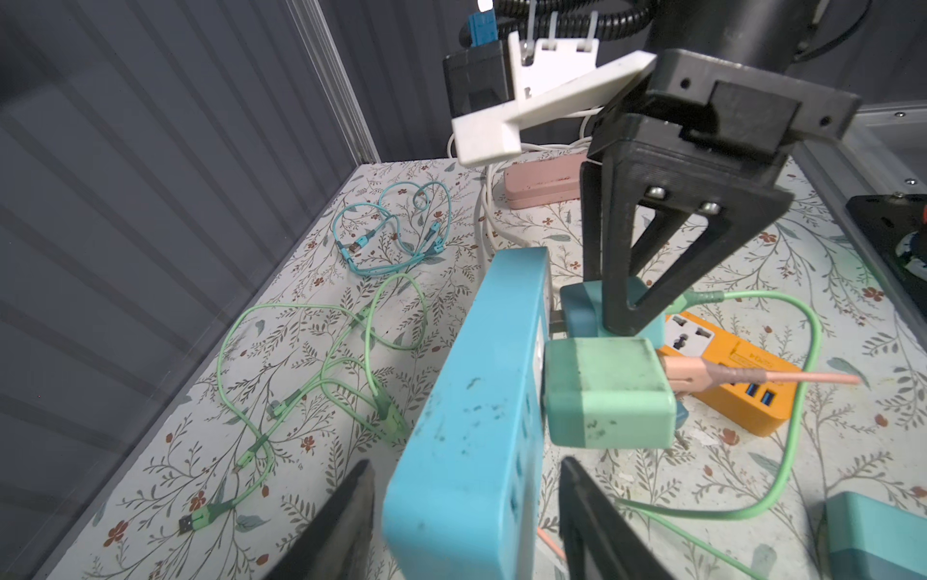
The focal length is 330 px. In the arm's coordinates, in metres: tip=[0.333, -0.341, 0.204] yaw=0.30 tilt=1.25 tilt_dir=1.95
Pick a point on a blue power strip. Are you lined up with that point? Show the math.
Blue power strip: pixel (465, 484)
Where the gripper would land, going straight down: (463, 473)
Error right in the image ≈ 0.005 m
Error up in the image ≈ -0.009 m
Image right, in the arm's axes = (cos(yaw), sin(yaw)) = (cos(0.30), sin(0.30)) = (0.955, 0.296)
Image up, in the arm's axes = (-sin(yaw), cos(yaw)) = (-0.296, 0.955)
Move = error right × image right + error up × image up = 0.005 × (0.955, 0.296) + (-0.009) × (-0.296, 0.955) = (0.007, -0.007) m
Target = tip + move = (0.333, -0.341) + (0.007, -0.007) = (0.340, -0.348) m
Distance to move = √(0.007² + (-0.007)²) = 0.010 m
Lined up (within 0.02 m)? 0.010 < 0.02, so yes
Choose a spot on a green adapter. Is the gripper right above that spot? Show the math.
Green adapter: pixel (610, 399)
Where the gripper would land, going straight down: (463, 473)
Error right in the image ≈ 0.049 m
Error up in the image ≈ 0.022 m
Image right, in the arm's axes = (cos(yaw), sin(yaw)) = (cos(0.30), sin(0.30)) = (0.955, 0.296)
Image up, in the arm's axes = (-sin(yaw), cos(yaw)) = (-0.296, 0.955)
Move = error right × image right + error up × image up = 0.049 × (0.955, 0.296) + 0.022 × (-0.296, 0.955) = (0.040, 0.036) m
Target = tip + move = (0.333, -0.341) + (0.040, 0.036) = (0.373, -0.305) m
Distance to move = √(0.040² + 0.036²) = 0.054 m
Lined up (within 0.02 m)? 0.054 ≥ 0.02, so no
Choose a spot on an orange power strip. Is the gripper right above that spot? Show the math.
Orange power strip: pixel (754, 405)
Where the gripper would land, going straight down: (463, 473)
Error right in the image ≈ 0.177 m
Error up in the image ≈ 0.076 m
Image right, in the arm's axes = (cos(yaw), sin(yaw)) = (cos(0.30), sin(0.30)) = (0.955, 0.296)
Image up, in the arm's axes = (-sin(yaw), cos(yaw)) = (-0.296, 0.955)
Move = error right × image right + error up × image up = 0.177 × (0.955, 0.296) + 0.076 × (-0.296, 0.955) = (0.147, 0.125) m
Target = tip + move = (0.333, -0.341) + (0.147, 0.125) = (0.480, -0.216) m
Distance to move = √(0.147² + 0.125²) = 0.193 m
Lined up (within 0.02 m)? 0.193 ≥ 0.02, so no
